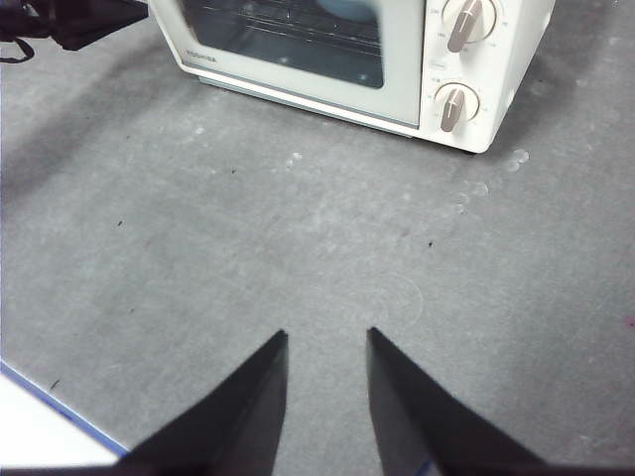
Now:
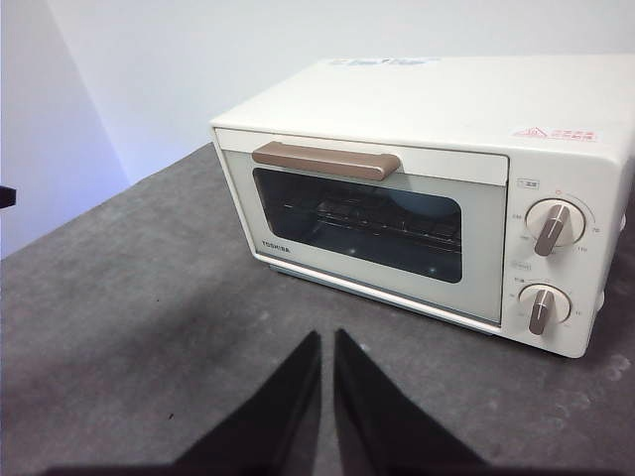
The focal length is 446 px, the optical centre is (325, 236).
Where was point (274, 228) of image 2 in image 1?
[197, 35]
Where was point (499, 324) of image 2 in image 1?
[417, 126]
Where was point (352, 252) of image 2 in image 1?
[284, 61]
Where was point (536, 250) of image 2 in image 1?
[448, 46]
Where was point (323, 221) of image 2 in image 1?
[251, 26]
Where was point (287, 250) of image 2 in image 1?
[214, 60]
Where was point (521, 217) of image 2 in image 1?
[438, 12]
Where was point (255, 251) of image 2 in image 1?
[181, 62]
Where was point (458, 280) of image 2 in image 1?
[382, 84]
